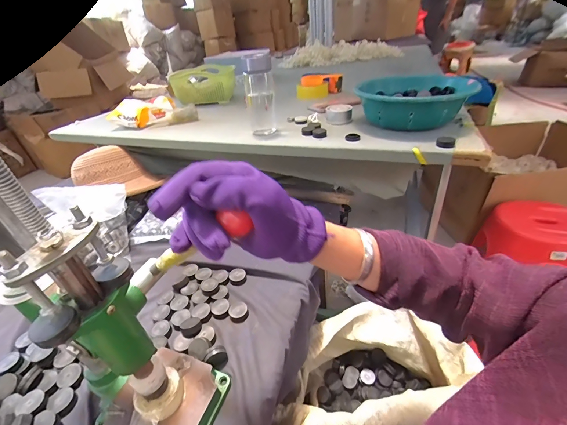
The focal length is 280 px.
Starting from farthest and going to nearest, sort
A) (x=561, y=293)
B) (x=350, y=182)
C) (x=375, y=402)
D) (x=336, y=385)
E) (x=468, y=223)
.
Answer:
(x=468, y=223) > (x=350, y=182) > (x=336, y=385) > (x=375, y=402) > (x=561, y=293)

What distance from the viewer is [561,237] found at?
2.935 feet

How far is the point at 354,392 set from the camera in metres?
0.635

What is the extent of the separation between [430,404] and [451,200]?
42.37 inches

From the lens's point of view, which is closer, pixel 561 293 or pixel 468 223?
pixel 561 293

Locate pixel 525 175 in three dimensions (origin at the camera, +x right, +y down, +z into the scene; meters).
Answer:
(0.897, -0.137, 1.049)

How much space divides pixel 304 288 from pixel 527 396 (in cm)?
35.2

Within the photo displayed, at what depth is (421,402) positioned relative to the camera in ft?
1.564

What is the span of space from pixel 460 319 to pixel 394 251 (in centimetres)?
9.9

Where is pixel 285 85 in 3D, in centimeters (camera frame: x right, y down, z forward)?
(1.3, -69.7, 155.4)

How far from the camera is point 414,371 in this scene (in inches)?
25.07

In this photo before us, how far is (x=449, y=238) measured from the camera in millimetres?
1404

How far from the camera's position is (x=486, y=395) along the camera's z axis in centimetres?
24.1

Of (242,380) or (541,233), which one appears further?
(541,233)

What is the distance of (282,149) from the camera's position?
25.72 inches

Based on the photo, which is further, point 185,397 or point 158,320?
point 158,320

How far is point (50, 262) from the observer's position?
0.213 metres

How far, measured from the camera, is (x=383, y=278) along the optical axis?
0.295 meters

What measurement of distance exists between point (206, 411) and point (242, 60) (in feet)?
2.167

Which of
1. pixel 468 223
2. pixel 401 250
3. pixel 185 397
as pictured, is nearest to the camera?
pixel 401 250

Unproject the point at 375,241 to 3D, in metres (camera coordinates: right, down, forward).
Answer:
(0.096, 0.031, 0.296)

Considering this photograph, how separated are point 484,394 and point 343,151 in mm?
461

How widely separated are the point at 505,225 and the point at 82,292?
4.067 ft
